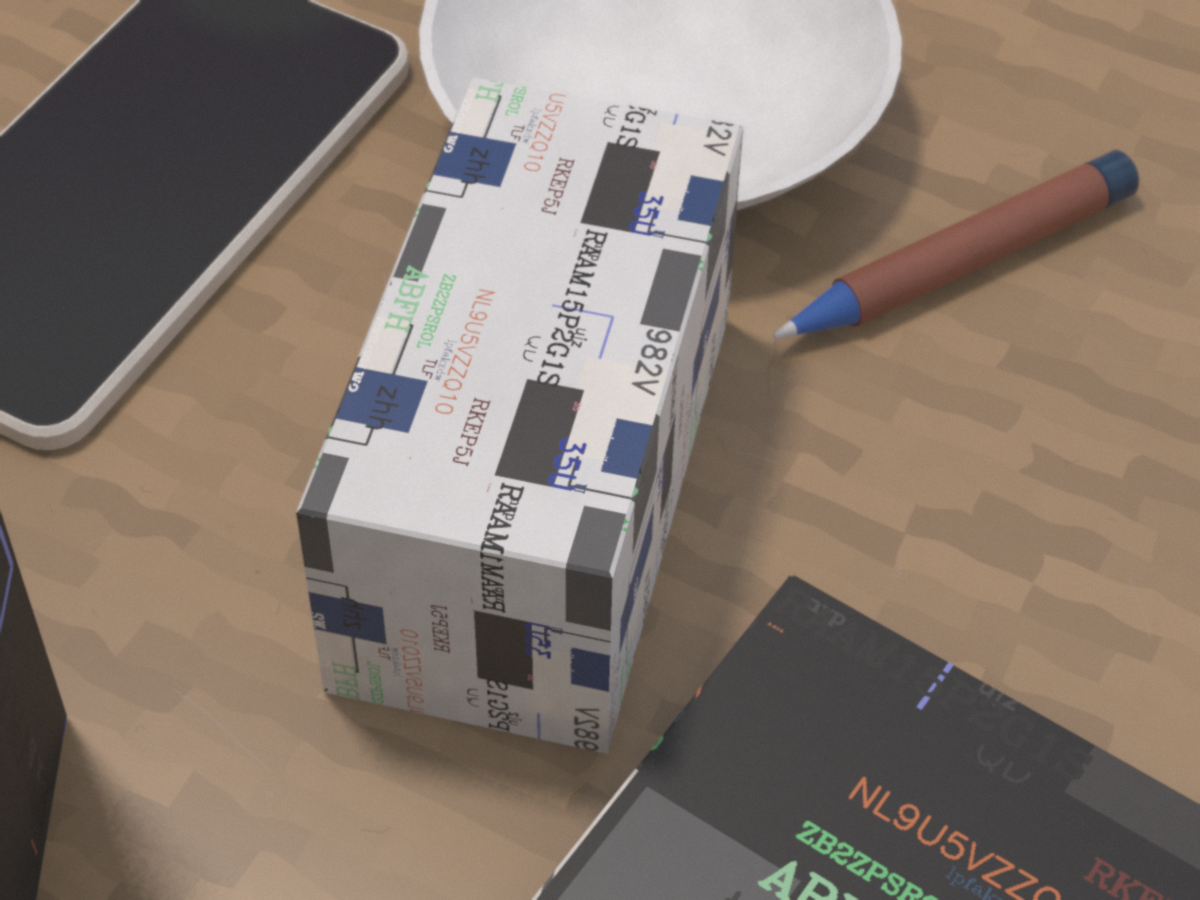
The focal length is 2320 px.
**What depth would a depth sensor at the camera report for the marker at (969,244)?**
574 mm

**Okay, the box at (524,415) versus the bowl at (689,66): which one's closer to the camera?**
the box

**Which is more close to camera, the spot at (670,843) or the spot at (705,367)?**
the spot at (670,843)

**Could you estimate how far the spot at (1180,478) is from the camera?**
545 mm

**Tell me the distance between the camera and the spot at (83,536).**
531 mm

